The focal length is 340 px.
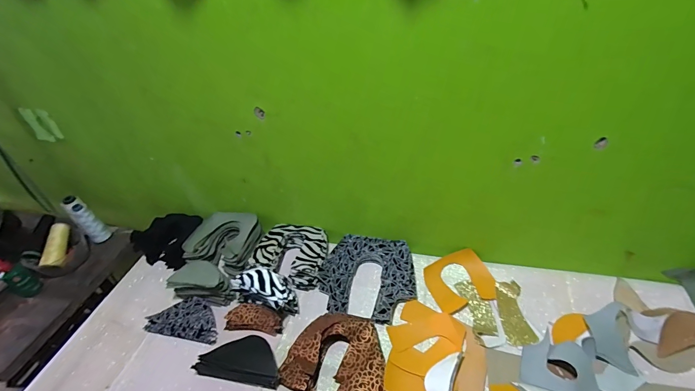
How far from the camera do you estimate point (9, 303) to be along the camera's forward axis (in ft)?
2.625

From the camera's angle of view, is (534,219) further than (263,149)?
No

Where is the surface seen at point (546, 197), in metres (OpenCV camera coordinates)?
(0.347, 0.005, 0.577)

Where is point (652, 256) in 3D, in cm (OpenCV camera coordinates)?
(56.0, 11.3, 59.9)

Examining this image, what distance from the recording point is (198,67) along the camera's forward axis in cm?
60.2

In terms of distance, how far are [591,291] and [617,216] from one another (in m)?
0.168

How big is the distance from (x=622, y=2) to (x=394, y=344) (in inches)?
23.26

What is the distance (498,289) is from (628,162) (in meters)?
0.315

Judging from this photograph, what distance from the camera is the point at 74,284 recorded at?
32.92 inches

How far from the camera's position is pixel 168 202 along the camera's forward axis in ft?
2.988

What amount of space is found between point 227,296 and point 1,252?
2.090 feet

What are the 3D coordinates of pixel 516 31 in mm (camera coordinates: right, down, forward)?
(223, -216, 439)

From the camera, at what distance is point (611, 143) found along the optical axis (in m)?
0.493

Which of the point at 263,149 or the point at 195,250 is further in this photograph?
the point at 195,250

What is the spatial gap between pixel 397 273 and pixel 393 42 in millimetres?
435

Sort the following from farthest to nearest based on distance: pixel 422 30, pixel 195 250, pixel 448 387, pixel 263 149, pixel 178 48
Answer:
1. pixel 195 250
2. pixel 263 149
3. pixel 178 48
4. pixel 448 387
5. pixel 422 30

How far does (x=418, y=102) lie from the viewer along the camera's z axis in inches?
21.16

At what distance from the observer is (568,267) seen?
671 mm

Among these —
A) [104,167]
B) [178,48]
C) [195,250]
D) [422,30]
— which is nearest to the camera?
[422,30]

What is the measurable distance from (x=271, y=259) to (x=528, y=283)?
54.0cm

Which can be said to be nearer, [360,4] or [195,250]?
[360,4]

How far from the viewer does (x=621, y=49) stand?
1.362 ft

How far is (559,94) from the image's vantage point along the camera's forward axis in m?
0.472
